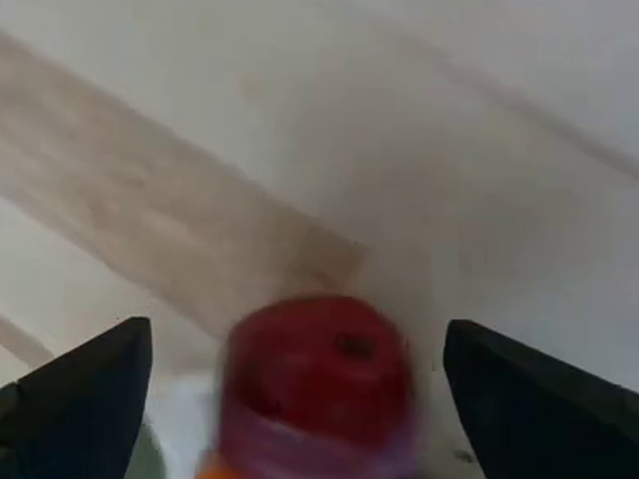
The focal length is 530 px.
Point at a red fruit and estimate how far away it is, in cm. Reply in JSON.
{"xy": [318, 386], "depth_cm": 10.9}
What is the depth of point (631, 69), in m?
0.093
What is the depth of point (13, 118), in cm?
14.9
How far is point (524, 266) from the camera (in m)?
0.112
